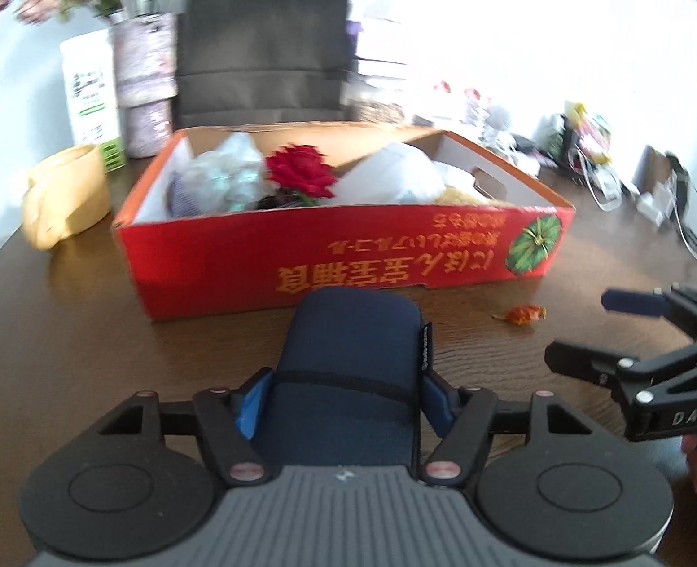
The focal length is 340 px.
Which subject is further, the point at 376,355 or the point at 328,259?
the point at 328,259

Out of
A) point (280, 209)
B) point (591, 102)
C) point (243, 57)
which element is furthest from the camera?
point (591, 102)

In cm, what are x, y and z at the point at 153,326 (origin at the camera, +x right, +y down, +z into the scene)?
(-12.3, 2.7, 18.5)

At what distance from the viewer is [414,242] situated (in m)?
0.202

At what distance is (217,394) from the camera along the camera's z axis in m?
0.096

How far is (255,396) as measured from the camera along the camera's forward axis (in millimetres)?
113

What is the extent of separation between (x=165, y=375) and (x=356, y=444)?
0.115 metres

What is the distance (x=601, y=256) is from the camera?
0.328 meters

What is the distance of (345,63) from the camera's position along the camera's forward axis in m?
0.425

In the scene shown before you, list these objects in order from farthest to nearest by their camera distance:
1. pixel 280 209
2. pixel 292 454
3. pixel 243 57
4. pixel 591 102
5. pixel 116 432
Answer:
pixel 591 102 > pixel 243 57 > pixel 280 209 > pixel 292 454 > pixel 116 432

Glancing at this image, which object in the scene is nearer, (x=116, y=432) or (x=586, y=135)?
(x=116, y=432)

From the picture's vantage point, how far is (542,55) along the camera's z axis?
21.41 inches

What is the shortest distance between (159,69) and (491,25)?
629mm

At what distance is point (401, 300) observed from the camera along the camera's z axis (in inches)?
6.88

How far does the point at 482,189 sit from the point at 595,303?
0.567 ft

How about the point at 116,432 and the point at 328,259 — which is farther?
the point at 328,259

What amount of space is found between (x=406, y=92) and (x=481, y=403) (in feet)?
1.679

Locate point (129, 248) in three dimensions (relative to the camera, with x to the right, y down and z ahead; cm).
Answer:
(-11.5, -1.9, 14.9)

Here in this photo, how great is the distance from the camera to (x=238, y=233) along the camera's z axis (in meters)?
0.164

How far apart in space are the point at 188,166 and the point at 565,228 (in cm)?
30.0

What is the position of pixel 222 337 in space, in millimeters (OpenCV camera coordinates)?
(-74, 32, 186)

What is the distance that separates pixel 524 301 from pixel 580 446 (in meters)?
0.205

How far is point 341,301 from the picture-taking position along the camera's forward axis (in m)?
0.172
